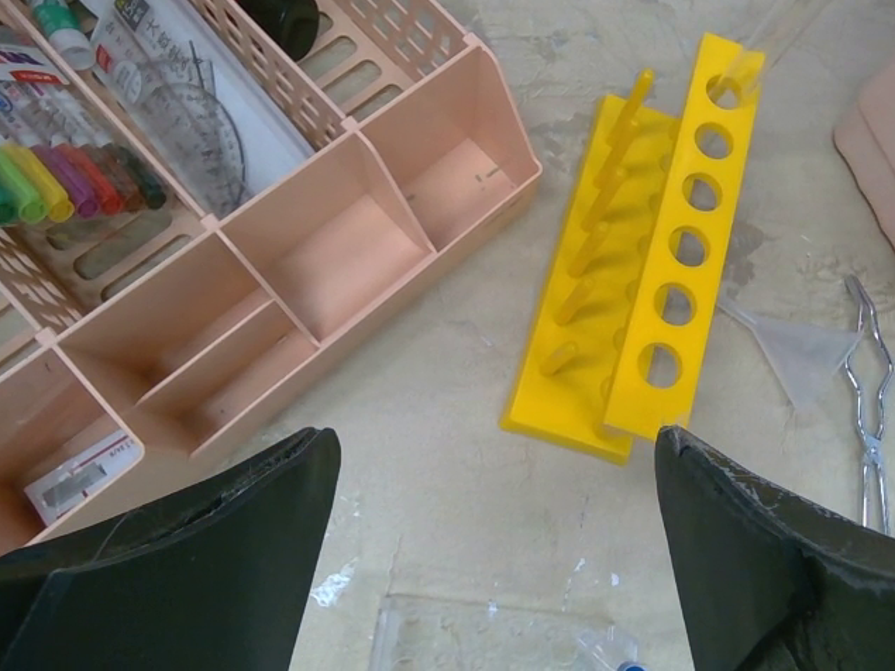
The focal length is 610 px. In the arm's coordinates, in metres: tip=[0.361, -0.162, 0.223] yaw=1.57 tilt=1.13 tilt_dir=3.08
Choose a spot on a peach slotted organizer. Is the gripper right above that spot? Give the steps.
Peach slotted organizer: at (158, 322)
Going straight down, the gripper lands at: (459, 486)
Gap right in the image ≈ -0.151 m
Gap up in the image ≈ 0.072 m
Image right, in the arm's axes = (cos(yaw), sin(yaw)) = (cos(1.57), sin(1.57)) = (0.001, 1.000)
Image up, in the arm's axes = (-sin(yaw), cos(yaw)) = (-1.000, 0.001)
Move = gap right · image right + gap up · image up = -0.151 · (0.001, 1.000) + 0.072 · (-1.000, 0.001) = (-0.072, -0.151) m
New position = tip + move = (0.361, -0.162) + (-0.072, -0.151) = (0.289, -0.313) m
Distance to move = √((-0.072)² + (-0.151)²) = 0.167 m
Lined up (within 0.02 m)? 0.167 ≥ 0.02, so no
